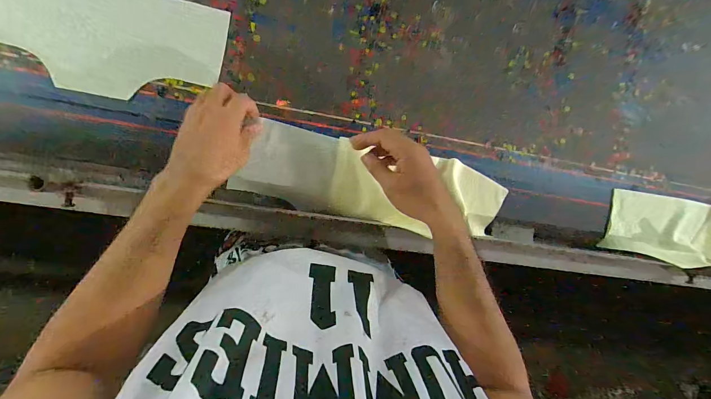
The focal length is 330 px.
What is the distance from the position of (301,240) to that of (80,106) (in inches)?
13.57

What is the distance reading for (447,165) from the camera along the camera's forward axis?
1.650ft

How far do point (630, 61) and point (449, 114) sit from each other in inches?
13.50

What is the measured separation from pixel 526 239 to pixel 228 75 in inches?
20.79

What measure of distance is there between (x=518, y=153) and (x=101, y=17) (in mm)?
634

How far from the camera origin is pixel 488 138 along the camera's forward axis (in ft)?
1.719

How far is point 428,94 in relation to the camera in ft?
1.686

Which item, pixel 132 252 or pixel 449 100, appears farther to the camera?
pixel 449 100

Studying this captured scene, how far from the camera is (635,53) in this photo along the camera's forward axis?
564mm

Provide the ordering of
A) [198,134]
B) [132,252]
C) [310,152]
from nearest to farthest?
[132,252]
[198,134]
[310,152]

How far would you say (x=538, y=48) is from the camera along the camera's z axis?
0.537 metres

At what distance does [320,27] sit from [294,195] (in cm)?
25.4

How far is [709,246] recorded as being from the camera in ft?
1.892

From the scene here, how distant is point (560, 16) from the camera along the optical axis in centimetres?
54.6

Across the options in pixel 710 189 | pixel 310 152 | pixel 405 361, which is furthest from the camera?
pixel 710 189

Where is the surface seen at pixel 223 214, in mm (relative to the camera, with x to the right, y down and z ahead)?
(-193, 23, 474)

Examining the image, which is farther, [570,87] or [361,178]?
[570,87]

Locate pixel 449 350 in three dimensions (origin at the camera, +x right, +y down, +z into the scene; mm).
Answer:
(95, 152, 328)

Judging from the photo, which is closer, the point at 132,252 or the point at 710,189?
the point at 132,252

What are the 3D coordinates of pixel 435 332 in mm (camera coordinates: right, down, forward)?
(91, 150, 367)

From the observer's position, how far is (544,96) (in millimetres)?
538

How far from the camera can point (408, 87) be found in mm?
504

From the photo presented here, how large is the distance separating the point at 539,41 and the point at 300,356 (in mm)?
590
